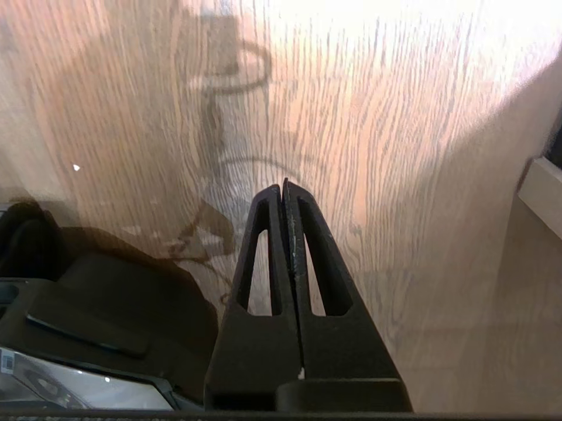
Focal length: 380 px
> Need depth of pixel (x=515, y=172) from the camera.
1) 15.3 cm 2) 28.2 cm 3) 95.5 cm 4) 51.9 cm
4) 51.9 cm
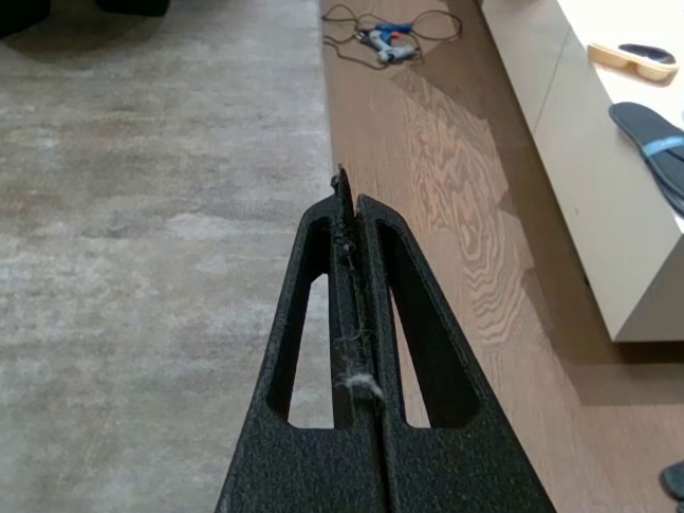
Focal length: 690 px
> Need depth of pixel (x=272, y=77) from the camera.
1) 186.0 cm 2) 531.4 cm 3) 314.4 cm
1) 186.0 cm
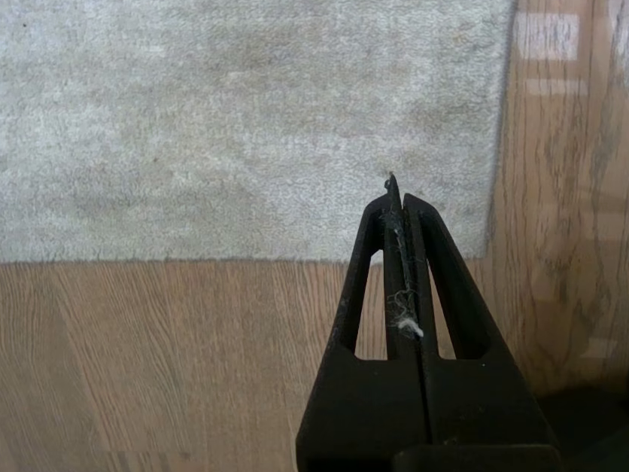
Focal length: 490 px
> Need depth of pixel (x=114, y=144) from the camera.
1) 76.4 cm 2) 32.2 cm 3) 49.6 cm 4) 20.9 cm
3) 49.6 cm
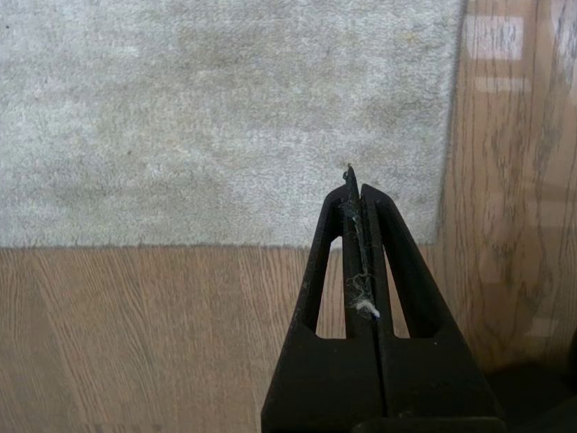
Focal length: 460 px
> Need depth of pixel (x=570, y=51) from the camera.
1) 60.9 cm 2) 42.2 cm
2) 42.2 cm
